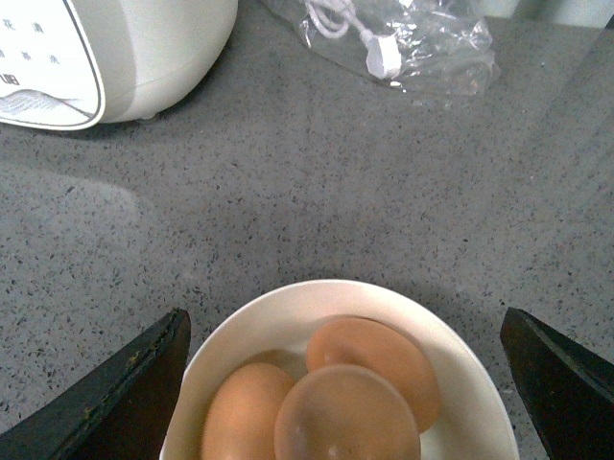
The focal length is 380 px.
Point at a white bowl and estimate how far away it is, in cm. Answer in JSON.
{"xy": [271, 330], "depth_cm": 15.5}
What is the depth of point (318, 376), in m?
0.11
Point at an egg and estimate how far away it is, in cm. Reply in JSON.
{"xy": [363, 342], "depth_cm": 14.5}
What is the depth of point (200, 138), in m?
0.28
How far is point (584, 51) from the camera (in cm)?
36.8
